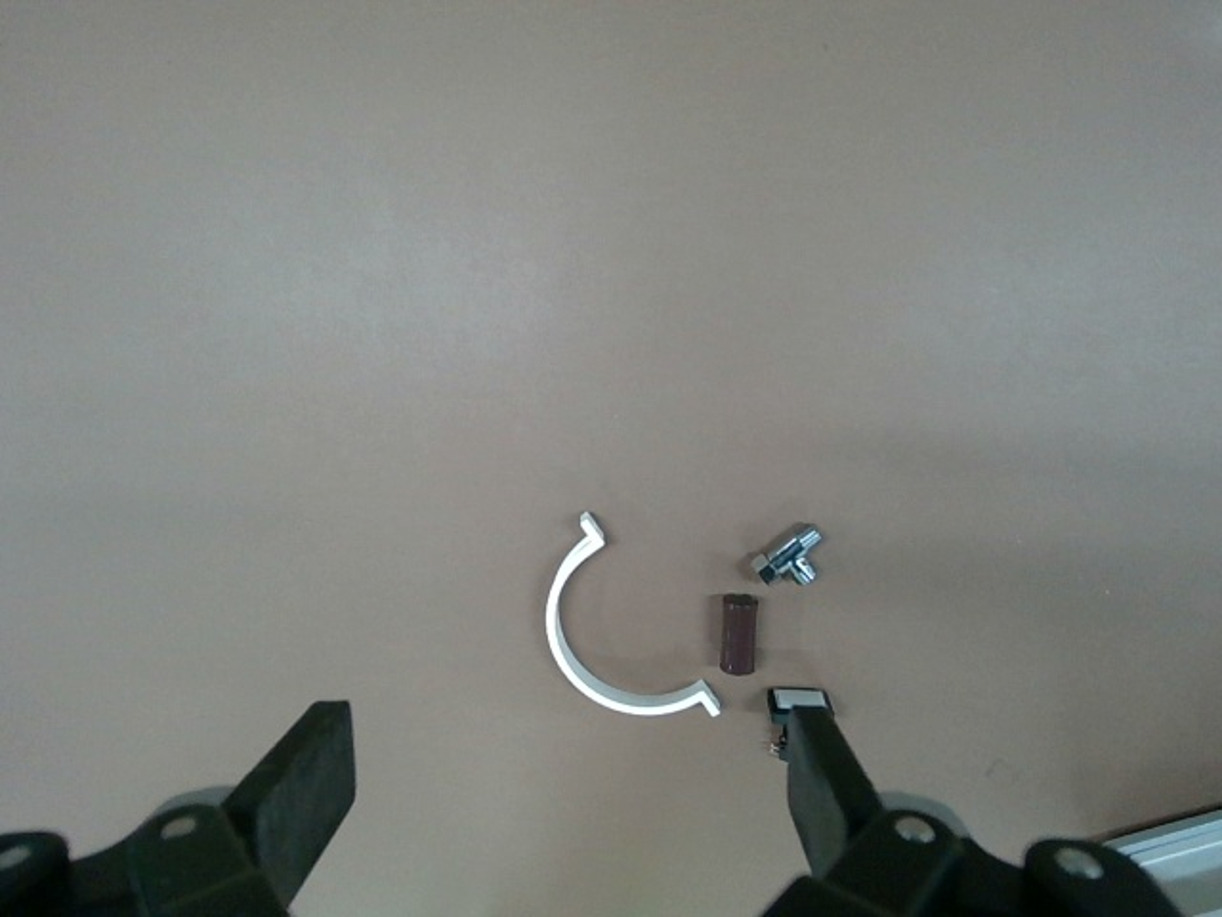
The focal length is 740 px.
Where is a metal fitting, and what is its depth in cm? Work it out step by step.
Location: (787, 562)
Endpoints: (781, 543), (809, 582)
Apparent size = sqrt((809 - 781)**2 + (582 - 543)**2) = 48 px
Physical size ~ 3.9 cm
Distance from the camera = focal length * physical size / apparent size = 740 * 3.9 / 48 = 60.1 cm
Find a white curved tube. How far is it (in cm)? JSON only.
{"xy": [642, 705], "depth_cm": 62.1}
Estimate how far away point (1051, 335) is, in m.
0.573
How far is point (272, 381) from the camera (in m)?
0.613
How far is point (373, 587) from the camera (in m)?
0.635
